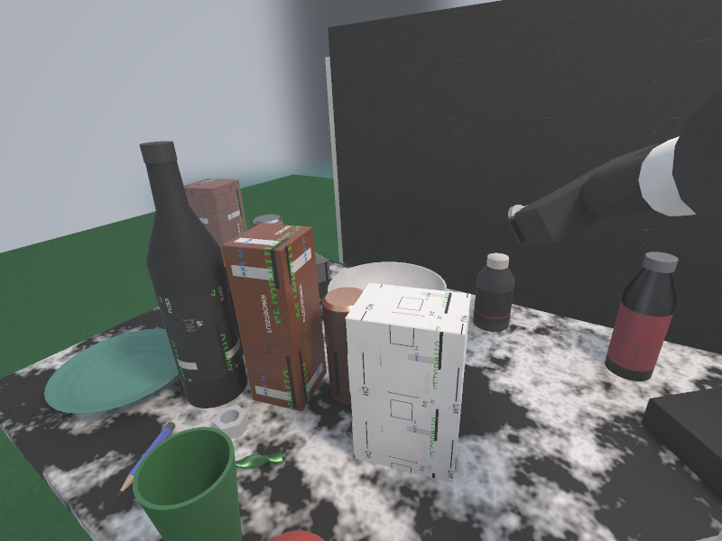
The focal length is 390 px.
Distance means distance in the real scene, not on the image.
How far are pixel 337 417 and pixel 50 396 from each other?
0.347 meters

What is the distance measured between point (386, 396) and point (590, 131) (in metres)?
0.654

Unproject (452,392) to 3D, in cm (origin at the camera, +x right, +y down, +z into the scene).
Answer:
(7.6, 10.1, 32.3)

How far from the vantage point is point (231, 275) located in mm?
404

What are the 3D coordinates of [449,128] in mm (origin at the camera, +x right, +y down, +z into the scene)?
(195, -312, 856)

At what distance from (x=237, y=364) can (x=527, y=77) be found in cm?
71.9

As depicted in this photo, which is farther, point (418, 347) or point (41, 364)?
point (41, 364)

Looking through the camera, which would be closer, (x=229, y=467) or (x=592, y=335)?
(x=229, y=467)

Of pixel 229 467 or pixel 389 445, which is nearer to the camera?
pixel 229 467

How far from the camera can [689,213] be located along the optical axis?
0.223 meters

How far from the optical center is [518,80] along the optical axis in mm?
748

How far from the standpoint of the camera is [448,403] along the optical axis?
0.329 meters

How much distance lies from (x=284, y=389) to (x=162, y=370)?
0.653 ft

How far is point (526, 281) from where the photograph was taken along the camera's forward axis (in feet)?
2.907

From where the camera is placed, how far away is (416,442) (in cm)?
35.9

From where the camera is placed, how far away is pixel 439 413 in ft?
1.105

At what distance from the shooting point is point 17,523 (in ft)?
4.180

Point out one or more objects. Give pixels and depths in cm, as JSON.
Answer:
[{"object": "plate", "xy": [113, 372], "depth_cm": 53.0}, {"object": "bottle", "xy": [191, 288], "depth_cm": 40.4}, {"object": "nut", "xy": [229, 417], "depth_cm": 44.4}]
